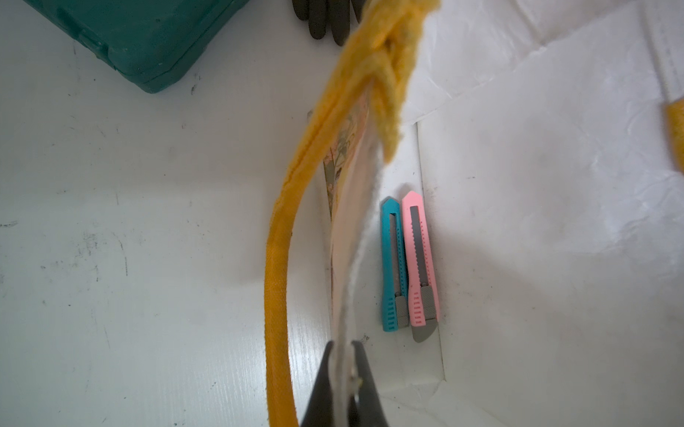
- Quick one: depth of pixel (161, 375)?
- 23.0 cm.
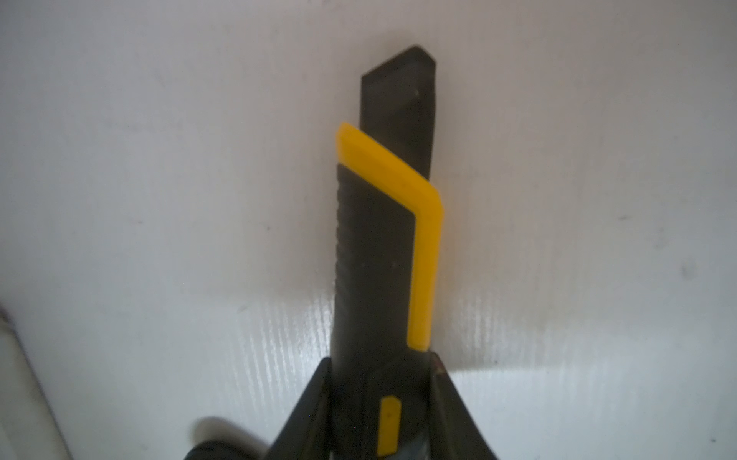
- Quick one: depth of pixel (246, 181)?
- 8.4 cm.
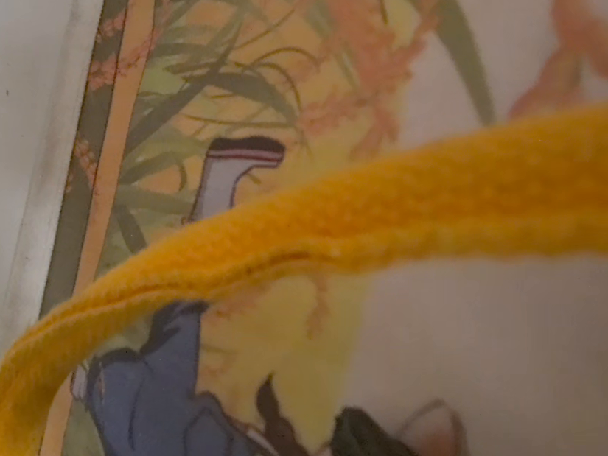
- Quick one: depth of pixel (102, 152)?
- 17.7 cm.
